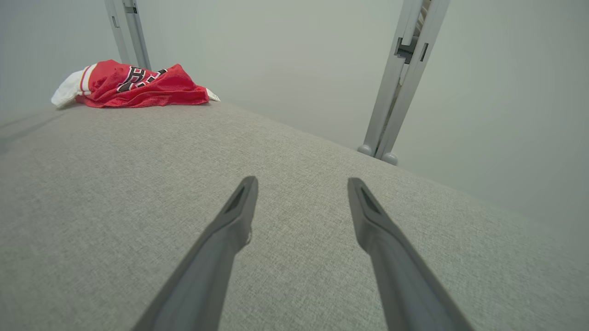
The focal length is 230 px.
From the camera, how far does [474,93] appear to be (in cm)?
45.4

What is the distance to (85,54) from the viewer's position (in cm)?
74.7

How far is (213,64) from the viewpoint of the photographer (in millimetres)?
788

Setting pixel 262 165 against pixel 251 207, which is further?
pixel 262 165

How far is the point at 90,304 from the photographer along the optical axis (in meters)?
0.139

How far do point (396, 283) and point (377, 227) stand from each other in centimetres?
1.9

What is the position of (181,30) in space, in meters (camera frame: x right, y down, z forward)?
(-0.396, -0.478, 0.789)

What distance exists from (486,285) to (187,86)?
19.68 inches

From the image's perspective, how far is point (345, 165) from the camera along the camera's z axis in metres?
0.299

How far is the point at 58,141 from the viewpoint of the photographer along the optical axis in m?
0.283

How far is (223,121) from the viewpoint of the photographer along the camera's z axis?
37.0 centimetres

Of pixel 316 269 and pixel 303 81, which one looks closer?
pixel 316 269

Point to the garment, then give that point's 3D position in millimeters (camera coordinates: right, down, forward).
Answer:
(137,85), at (-273, -138, 389)

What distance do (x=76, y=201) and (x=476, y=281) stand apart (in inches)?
13.98

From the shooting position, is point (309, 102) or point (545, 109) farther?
point (309, 102)

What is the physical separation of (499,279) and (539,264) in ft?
0.192

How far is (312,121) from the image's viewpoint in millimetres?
684

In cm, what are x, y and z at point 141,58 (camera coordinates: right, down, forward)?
(-63.5, -44.4, 92.2)
